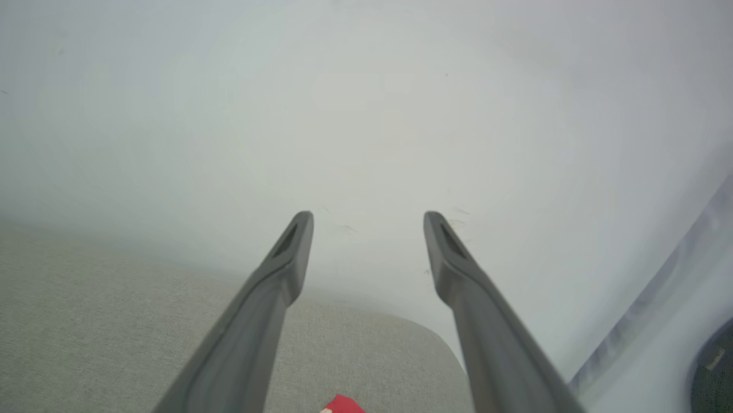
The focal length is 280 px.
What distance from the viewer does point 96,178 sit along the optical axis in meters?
0.500

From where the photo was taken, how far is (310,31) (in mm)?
431

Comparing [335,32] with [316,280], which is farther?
[316,280]

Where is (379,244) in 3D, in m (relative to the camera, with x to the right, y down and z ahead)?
(0.030, 0.083, 0.561)

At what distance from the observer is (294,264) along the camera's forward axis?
8.2 centimetres

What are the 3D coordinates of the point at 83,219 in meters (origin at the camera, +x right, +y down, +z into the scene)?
(-0.552, 0.034, 0.526)

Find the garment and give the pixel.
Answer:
[343, 404]

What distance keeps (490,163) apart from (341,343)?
1.282ft

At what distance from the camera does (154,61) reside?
0.440m

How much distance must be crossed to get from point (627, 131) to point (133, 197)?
91.8 centimetres

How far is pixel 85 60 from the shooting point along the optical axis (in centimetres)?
43.5

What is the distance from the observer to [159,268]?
40.0 cm

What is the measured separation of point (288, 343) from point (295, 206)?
255mm

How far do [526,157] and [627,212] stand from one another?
0.257 m

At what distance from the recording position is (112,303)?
1.029 ft

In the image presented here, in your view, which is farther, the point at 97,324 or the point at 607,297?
the point at 607,297

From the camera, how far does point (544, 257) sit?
0.573 m
